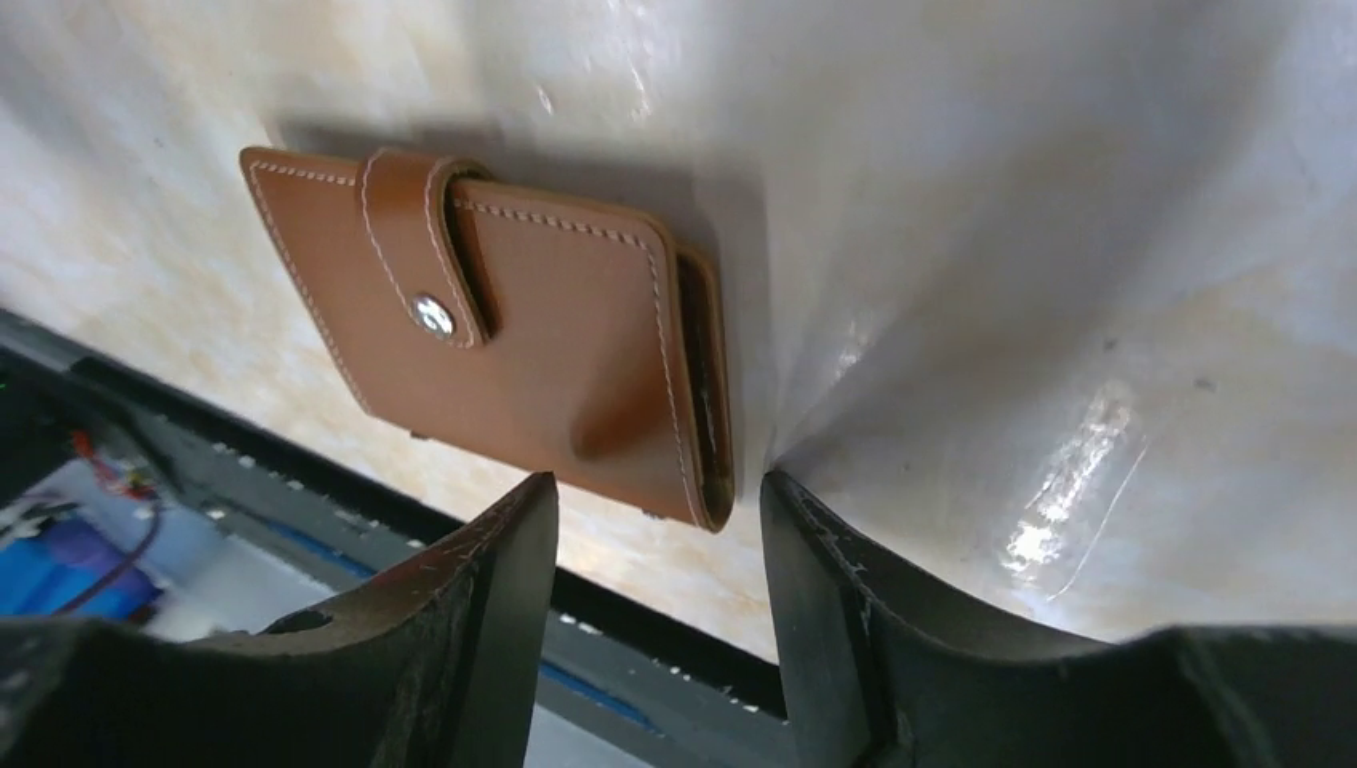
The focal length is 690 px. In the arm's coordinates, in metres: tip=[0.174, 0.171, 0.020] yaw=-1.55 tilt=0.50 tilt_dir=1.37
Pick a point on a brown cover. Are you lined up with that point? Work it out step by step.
Brown cover: pixel (567, 384)
Spot straight below the gripper: (660, 484)
Gap right in the image: about -0.020 m
Gap up in the image: about 0.022 m
Image right, in the arm's axes = (cos(yaw), sin(yaw)) = (cos(-1.55), sin(-1.55)) = (0.021, -1.000)
Image up, in the arm's axes = (-sin(yaw), cos(yaw)) = (1.000, 0.021)
Move = gap right * image right + gap up * image up = -0.020 * (0.021, -1.000) + 0.022 * (1.000, 0.021) = (0.022, 0.020) m
Goal = tip + move = (0.174, 0.171) + (0.022, 0.020) = (0.196, 0.191) m
Length of the move = sqrt(0.022^2 + 0.020^2) = 0.030 m
Lined up (within 0.02 m)? 0.030 >= 0.02, so no
